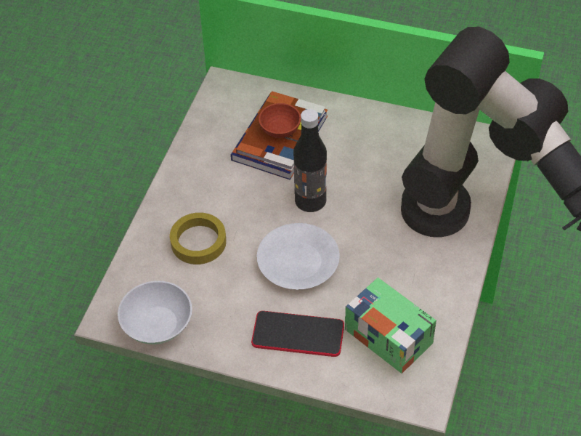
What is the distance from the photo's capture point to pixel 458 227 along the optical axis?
2.120 metres

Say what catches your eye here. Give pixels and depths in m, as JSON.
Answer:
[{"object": "bottle", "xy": [310, 166], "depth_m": 2.068}]

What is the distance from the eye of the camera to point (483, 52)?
1823 mm

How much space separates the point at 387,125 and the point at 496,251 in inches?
18.80

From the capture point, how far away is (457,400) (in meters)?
2.595

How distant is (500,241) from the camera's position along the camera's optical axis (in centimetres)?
257.0

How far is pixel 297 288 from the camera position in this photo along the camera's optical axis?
2038mm

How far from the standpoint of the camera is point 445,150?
1971mm

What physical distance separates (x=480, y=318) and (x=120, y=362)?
33.41 inches

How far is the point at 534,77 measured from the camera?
2.173 metres

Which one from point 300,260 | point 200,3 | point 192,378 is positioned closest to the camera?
point 300,260

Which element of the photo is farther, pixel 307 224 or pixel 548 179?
pixel 307 224

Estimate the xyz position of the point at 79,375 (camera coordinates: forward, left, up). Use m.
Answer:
(2.657, 0.485, -0.361)

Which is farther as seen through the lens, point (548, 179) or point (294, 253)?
point (294, 253)

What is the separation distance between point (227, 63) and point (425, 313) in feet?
2.484

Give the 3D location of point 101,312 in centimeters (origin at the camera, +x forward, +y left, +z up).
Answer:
(203.9, 33.4, -16.7)

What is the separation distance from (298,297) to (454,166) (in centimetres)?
35.8

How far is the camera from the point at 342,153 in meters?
2.261
